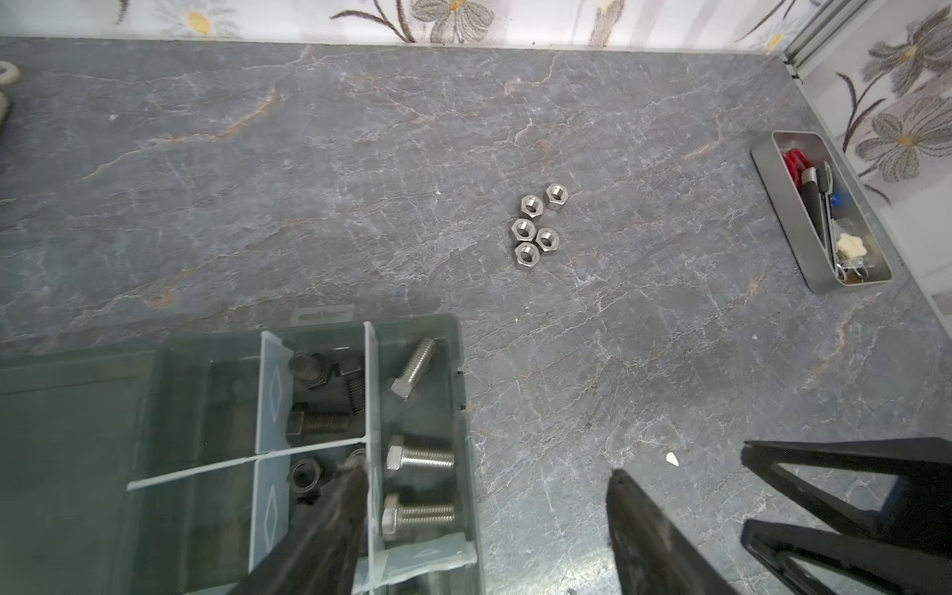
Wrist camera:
[request] Teleop check: in the wrist view, should I jog up or down to line up with the silver nut at (533, 207), and how far? (Unit: mm) No need to be exact. Write numbers in words.
[reply] up: five millimetres
[request] How much further along its pointing direction must the tool tip go to reach the level of the silver nut at (533, 207)? (Unit: mm) No need to be exact. Write numbers in words.
[reply] two hundred ninety-two millimetres
[request] Tell me whether the silver nut at (533, 207) sits left of the fingers.
[reply] no
[request] What forward advance puts the fingertips level with the dark grey plastic organiser tray at (206, 497)? (Unit: mm) No need to be exact. Write numbers in words.
[reply] eighty-eight millimetres
[request] How much left-right adjustment before the fingers are lined up with the dark grey plastic organiser tray at (206, 497)? (Unit: mm) No need to be exact. Write numbers in words.
[reply] left: one hundred ninety-three millimetres
